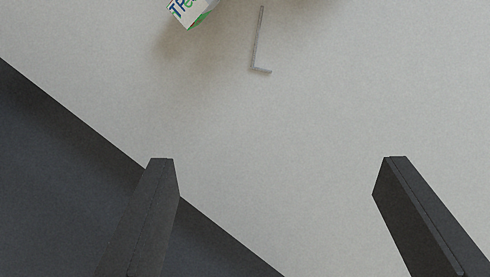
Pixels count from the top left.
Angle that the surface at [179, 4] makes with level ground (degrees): 0
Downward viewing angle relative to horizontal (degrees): 56
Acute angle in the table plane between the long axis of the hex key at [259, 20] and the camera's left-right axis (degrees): 81
